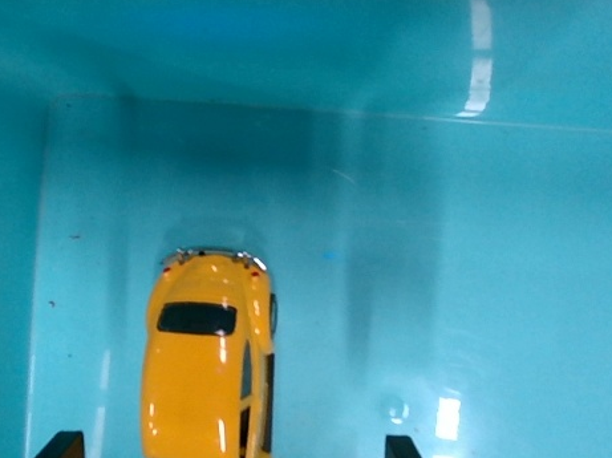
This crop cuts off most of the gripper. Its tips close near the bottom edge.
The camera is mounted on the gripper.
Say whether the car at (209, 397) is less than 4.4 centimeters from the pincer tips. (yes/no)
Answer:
Yes.
